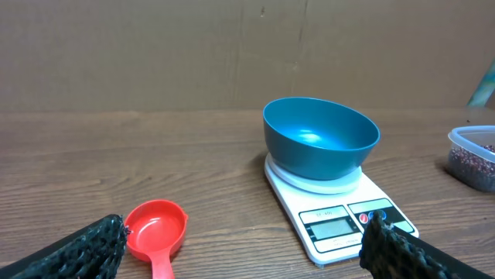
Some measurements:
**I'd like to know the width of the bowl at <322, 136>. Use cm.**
About 13.7 centimetres

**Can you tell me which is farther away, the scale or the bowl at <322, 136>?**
The bowl

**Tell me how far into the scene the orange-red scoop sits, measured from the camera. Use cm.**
About 29.2 centimetres

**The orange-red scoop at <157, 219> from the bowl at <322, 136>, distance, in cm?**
About 29.3 centimetres

